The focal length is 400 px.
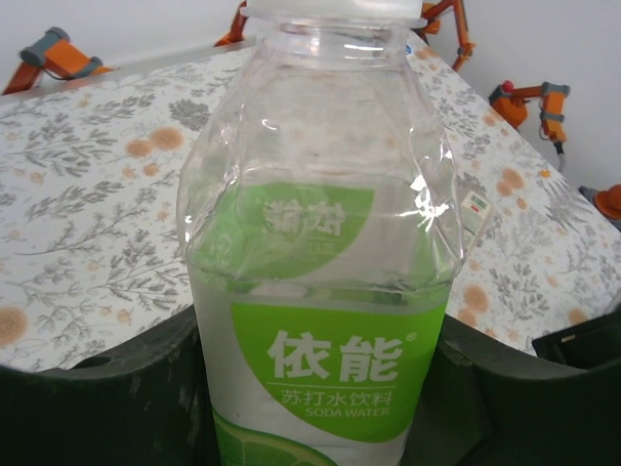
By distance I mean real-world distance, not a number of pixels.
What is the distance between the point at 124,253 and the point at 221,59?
14.80 inches

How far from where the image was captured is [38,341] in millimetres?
389

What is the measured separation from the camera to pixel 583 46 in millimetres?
719

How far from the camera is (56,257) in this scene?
0.433 meters

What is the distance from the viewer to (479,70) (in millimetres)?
883

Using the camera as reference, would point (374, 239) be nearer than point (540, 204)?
Yes

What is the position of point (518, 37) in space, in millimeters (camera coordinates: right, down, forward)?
(414, -391, 794)

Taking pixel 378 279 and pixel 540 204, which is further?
pixel 540 204

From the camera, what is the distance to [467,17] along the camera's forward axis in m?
0.851

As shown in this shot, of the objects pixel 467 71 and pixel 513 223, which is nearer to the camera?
pixel 513 223

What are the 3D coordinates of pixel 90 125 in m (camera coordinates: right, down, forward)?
(-0.290, -0.142, 0.528)

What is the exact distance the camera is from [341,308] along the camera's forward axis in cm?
7.4

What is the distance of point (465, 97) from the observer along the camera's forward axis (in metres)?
0.809

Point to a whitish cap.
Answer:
(333,1)

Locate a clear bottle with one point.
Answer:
(323,296)

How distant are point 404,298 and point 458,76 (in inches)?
35.02

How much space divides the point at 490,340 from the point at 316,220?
0.155 ft

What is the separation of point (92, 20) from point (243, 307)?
0.619 metres

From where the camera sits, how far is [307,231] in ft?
0.242
